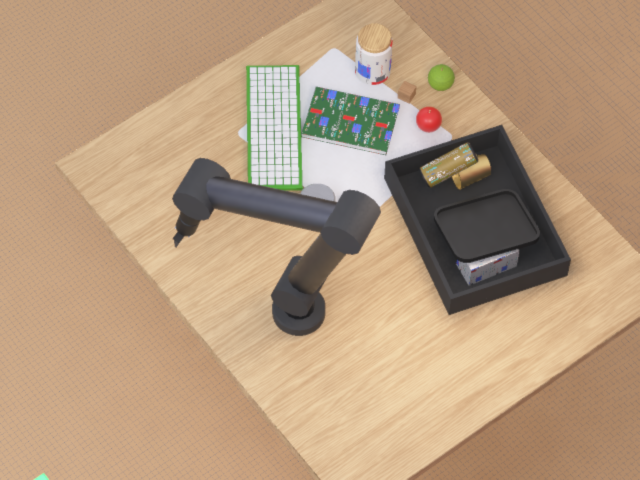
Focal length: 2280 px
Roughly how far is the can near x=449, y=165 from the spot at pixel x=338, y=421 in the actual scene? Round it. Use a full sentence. The Euclidean distance from the can near x=449, y=165 to the spot at pixel x=338, y=421 measures 2 ft.
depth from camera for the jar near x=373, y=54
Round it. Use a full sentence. The image puts the jar near x=373, y=54 at a depth of 18 ft.
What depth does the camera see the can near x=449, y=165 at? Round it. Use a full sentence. In this image, the depth of the can near x=449, y=165 is roughly 17 ft.
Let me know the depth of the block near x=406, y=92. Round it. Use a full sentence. The block near x=406, y=92 sits 18 ft from the camera.
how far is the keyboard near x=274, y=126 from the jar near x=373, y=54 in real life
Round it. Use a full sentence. Going straight from the jar near x=373, y=54 to the keyboard near x=274, y=126 covers 1 ft.
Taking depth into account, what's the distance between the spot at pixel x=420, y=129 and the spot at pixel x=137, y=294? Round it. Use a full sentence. Between the spot at pixel x=420, y=129 and the spot at pixel x=137, y=294, the distance is 3 ft.
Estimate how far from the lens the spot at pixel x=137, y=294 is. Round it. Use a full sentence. The distance between the lens and the spot at pixel x=137, y=294 is 20 ft.
